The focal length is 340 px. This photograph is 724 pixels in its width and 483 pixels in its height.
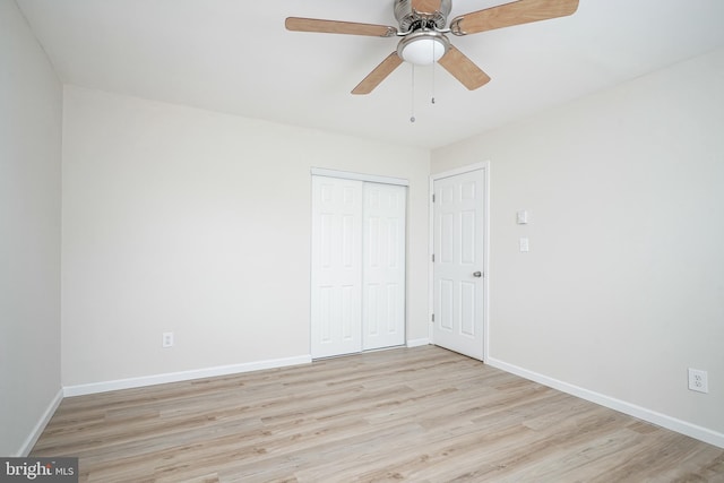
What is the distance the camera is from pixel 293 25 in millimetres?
1564

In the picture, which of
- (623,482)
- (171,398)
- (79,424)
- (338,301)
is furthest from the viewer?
(338,301)

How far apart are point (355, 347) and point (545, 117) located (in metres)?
3.08

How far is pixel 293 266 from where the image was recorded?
141 inches

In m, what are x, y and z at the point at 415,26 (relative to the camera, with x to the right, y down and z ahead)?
(0.27, -1.08, 1.71)

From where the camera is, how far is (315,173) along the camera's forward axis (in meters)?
3.70

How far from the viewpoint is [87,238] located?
2768 millimetres

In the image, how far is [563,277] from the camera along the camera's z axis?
2.94m

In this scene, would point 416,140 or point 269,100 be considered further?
point 416,140

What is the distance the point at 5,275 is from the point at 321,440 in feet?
6.33

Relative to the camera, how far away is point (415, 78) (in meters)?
2.54

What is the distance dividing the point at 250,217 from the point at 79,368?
1.84m

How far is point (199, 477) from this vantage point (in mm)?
1767

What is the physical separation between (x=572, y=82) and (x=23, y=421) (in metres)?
4.19

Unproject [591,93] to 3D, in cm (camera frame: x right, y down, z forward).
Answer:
(185, -120, 274)

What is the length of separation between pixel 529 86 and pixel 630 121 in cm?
77

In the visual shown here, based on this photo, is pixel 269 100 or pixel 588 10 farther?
pixel 269 100

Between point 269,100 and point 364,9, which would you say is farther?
point 269,100

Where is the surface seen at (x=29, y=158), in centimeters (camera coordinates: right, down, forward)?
(-199, -50, 204)

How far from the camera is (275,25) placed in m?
1.97

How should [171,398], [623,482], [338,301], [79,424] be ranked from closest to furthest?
[623,482] → [79,424] → [171,398] → [338,301]

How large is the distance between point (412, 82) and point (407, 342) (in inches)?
118

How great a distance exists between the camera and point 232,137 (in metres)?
3.31
